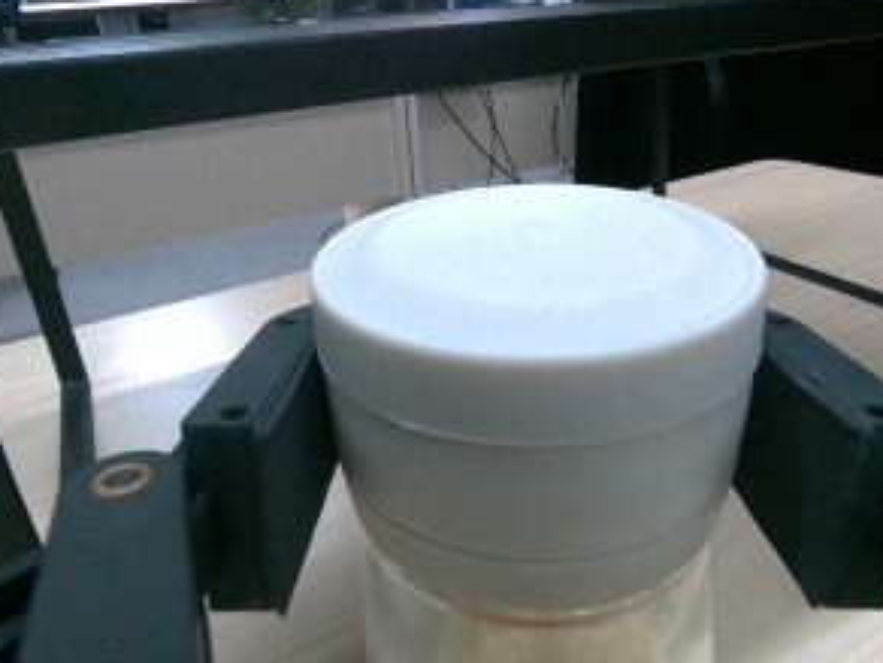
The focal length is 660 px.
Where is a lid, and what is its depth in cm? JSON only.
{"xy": [536, 313], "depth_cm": 6.9}
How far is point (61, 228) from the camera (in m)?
1.208
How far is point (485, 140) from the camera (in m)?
1.553
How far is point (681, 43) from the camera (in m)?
0.199
